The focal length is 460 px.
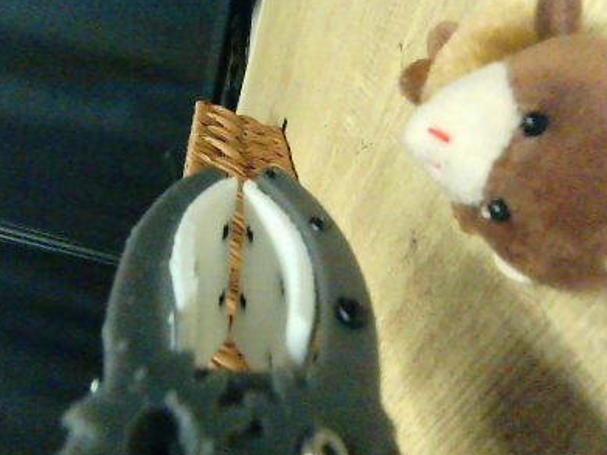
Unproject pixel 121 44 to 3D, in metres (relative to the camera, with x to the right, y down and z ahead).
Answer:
(-0.228, -0.229, 0.525)

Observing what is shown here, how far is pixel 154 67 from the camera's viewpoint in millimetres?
547

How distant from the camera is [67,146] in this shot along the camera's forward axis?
0.575 metres

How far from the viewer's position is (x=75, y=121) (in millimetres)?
561

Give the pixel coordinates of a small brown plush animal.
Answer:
(553, 157)

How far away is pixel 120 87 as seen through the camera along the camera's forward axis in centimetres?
55.1

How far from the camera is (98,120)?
1.855 ft

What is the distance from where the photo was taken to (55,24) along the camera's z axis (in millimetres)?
498

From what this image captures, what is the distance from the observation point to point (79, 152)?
0.581 m

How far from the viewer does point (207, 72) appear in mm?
563
